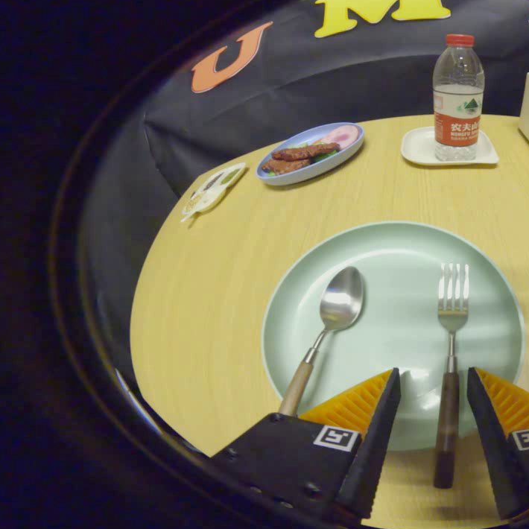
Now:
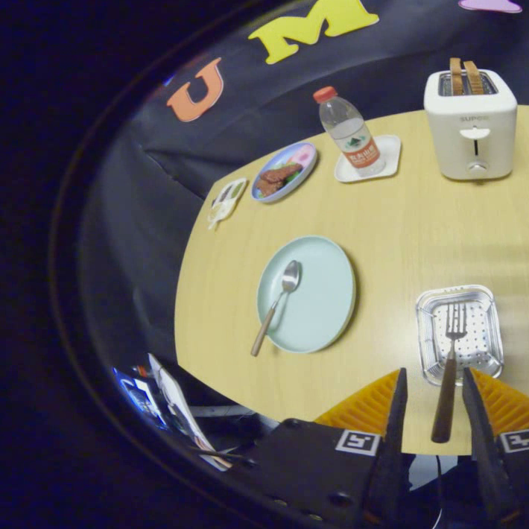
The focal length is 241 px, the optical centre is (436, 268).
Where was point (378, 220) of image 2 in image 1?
[499, 214]
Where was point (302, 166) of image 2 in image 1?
[339, 146]
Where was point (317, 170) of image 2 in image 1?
[366, 151]
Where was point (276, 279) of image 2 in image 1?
[305, 300]
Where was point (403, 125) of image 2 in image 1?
hidden
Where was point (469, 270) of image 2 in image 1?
out of view
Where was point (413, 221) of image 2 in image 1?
out of view
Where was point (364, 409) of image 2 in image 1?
on the gripper
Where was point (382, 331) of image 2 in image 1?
out of view
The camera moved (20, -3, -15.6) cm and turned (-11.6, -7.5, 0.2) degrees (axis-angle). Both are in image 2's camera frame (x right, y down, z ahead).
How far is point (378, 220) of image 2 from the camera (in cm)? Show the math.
Same point in image 1: (499, 214)
Lens distortion: too large to triangulate
Depth ≈ 38.6 cm
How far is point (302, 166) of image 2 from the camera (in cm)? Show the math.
Same point in image 1: (339, 146)
Lens distortion: too large to triangulate
Depth ≈ 46.8 cm
